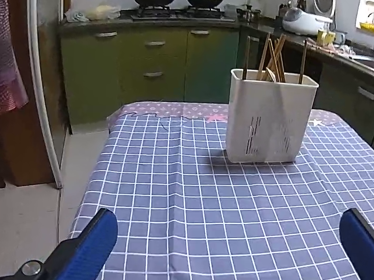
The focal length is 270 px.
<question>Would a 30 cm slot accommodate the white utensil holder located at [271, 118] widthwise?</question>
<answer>yes</answer>
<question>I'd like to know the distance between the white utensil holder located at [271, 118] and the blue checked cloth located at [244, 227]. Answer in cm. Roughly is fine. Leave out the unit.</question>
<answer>19</answer>
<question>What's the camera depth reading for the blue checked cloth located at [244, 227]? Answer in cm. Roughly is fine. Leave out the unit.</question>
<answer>36</answer>
